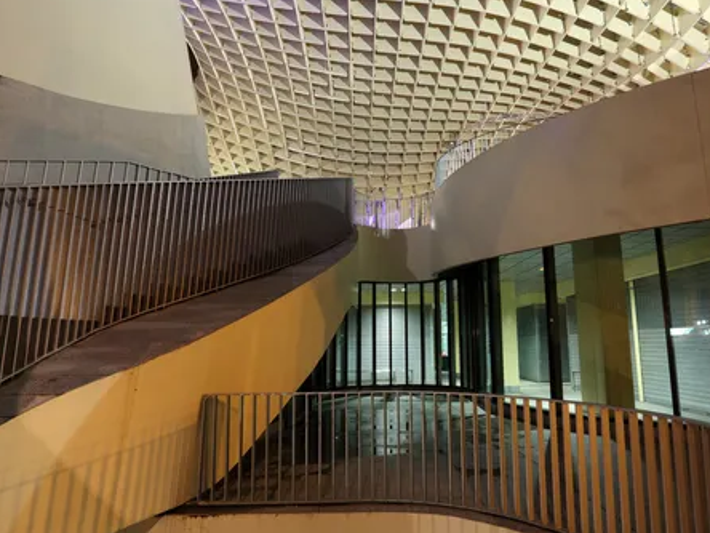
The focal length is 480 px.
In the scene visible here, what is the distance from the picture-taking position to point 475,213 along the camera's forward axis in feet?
32.0

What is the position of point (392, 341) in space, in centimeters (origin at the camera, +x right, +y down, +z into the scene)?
(127, 246, 1563)

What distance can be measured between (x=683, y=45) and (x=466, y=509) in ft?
74.2

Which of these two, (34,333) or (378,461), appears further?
(378,461)

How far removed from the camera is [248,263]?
25.7 ft

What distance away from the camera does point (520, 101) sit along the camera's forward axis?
82.0 ft

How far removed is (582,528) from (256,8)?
75.0 ft

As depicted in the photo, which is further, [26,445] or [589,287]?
[589,287]

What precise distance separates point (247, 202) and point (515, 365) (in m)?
6.38

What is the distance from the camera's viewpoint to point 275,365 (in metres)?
6.15

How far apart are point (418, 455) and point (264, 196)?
190 inches

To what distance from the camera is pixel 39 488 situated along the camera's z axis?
12.6 ft

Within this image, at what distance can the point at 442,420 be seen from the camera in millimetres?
9670

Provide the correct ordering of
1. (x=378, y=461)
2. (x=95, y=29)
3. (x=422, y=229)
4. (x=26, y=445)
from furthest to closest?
(x=422, y=229), (x=95, y=29), (x=378, y=461), (x=26, y=445)

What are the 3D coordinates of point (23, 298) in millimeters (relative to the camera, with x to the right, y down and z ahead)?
(-3187, 307, 4975)

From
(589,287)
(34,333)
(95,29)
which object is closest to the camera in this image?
(34,333)

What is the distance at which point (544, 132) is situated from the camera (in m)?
7.97

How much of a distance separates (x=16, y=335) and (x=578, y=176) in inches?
296

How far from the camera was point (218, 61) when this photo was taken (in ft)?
84.8

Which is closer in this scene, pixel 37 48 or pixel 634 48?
pixel 37 48

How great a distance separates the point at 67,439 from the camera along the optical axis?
4.04 meters

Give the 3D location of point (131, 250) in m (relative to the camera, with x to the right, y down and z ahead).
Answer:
(-2.72, -0.20, 6.20)

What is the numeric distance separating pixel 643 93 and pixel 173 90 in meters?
10.3
